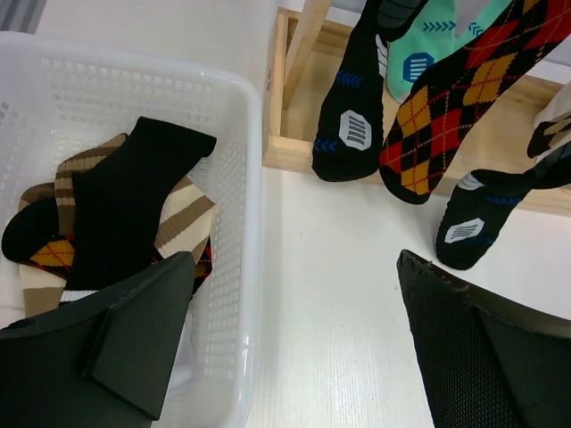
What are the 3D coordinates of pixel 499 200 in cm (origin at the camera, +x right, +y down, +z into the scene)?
(23.8, -1.6, 39.3)

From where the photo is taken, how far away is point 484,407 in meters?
0.08

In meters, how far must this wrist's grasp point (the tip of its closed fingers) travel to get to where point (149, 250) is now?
0.24

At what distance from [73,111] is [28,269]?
0.17m

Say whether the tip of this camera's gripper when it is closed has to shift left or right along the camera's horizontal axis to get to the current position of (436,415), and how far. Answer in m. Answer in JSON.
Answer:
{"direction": "right", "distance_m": 0.045}

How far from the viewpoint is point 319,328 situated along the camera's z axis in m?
0.40

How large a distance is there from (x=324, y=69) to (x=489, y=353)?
528mm

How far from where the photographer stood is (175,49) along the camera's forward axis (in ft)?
1.60

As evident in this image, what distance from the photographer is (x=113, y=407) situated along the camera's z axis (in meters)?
0.09

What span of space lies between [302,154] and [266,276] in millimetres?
152

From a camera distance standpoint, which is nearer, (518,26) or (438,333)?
(438,333)

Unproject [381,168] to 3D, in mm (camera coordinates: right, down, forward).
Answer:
(109, -54, 416)

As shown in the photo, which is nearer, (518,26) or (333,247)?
(518,26)

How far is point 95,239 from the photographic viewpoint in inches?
13.20

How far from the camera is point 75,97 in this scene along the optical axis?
0.37 meters

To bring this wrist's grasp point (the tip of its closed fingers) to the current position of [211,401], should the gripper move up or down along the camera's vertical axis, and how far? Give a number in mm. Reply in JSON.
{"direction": "down", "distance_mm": 134}

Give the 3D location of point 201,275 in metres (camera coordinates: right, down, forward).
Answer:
(-0.093, 0.064, 0.365)

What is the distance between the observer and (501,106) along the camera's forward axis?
0.62 meters

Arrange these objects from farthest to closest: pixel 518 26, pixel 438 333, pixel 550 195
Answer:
1. pixel 550 195
2. pixel 518 26
3. pixel 438 333

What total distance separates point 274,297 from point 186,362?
115 mm

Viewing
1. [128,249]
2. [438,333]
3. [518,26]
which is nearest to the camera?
[438,333]

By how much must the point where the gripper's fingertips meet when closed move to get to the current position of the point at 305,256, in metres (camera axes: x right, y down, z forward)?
(0.018, 0.032, 0.275)

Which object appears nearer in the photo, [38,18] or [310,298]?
[310,298]

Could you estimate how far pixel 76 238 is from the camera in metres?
0.33

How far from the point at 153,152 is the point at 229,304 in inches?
7.57

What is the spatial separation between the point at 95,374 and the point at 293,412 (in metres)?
0.33

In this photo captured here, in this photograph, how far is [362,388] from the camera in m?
0.38
